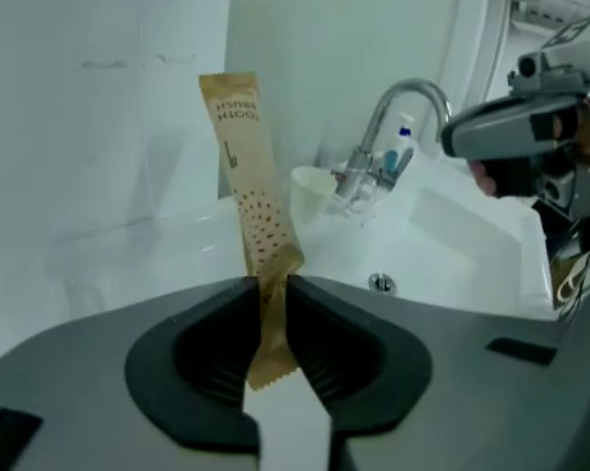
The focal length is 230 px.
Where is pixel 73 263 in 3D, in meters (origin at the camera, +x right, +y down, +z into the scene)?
(-0.238, 0.047, 0.199)

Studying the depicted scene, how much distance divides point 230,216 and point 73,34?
278 millimetres

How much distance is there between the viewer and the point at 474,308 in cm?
48.2

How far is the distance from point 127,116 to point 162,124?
0.126 feet

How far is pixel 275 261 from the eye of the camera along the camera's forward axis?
0.12 m

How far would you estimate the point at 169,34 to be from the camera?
0.14 m

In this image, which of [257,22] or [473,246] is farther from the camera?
[473,246]

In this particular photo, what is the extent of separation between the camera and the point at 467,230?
1.875 feet

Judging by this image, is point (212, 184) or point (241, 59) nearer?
point (212, 184)

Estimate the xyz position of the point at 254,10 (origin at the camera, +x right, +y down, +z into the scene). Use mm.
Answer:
(-67, -390, 280)

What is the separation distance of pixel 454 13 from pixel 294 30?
1.42 meters

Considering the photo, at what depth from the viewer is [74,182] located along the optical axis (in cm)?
17.5

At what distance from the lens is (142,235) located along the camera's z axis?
250mm

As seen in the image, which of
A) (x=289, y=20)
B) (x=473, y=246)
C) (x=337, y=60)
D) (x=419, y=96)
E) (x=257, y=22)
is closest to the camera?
(x=257, y=22)

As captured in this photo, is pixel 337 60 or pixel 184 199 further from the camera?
pixel 337 60

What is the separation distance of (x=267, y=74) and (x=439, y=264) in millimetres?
603

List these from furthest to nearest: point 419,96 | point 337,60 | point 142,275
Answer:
point 419,96 → point 337,60 → point 142,275

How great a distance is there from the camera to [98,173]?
18.7cm

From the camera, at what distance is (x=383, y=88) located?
71.4 centimetres

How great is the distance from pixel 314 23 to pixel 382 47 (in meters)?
0.35

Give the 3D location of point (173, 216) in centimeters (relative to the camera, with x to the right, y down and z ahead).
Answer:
(-15.6, -1.8, 28.0)

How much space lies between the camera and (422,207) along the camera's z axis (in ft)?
2.07

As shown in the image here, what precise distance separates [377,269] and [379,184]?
19.9 centimetres
